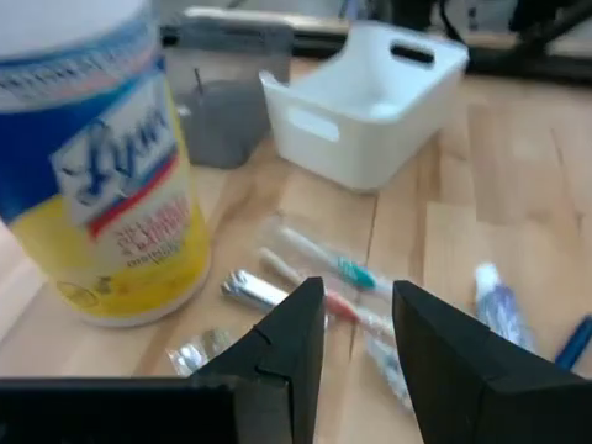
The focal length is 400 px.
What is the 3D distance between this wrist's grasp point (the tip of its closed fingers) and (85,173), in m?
0.15

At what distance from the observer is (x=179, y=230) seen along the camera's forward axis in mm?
251

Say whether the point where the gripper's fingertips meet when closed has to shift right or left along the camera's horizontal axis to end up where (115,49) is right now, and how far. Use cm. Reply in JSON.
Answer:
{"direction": "left", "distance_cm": 9.1}

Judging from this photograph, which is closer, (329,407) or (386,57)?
(329,407)

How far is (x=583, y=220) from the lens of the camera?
34.1 cm

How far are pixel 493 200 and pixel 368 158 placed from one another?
0.13 m

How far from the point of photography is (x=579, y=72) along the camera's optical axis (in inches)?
19.84

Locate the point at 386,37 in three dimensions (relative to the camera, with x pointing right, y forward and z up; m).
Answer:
(0.097, 0.423, 0.198)

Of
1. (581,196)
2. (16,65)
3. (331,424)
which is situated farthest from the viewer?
(581,196)

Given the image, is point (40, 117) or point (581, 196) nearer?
point (40, 117)

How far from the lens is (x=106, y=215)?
8.27 inches

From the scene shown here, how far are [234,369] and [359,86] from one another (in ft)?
1.45

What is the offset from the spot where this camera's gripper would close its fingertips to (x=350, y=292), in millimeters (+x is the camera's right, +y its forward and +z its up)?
(23, 183, -32)

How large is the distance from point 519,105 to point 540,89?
6.7 cm

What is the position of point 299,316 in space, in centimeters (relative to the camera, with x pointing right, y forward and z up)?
(0.1, 8.1, -1.9)

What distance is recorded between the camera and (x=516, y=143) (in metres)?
0.43

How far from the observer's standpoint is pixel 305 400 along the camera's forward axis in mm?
74

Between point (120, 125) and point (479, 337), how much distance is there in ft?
0.57

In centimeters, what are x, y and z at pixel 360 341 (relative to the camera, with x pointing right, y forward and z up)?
(4.4, 26.7, -8.1)

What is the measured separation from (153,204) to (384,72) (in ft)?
1.08

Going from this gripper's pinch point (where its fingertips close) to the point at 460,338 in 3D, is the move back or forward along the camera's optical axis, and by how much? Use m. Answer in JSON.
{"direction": "back", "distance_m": 0.039}

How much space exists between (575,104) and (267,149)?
40.5cm

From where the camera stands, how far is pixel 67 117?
0.17 metres

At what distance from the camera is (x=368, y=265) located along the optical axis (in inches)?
12.29

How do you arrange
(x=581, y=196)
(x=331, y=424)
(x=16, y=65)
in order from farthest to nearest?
1. (x=581, y=196)
2. (x=331, y=424)
3. (x=16, y=65)

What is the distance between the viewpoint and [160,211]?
9.08 inches

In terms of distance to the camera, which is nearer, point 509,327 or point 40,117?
point 40,117
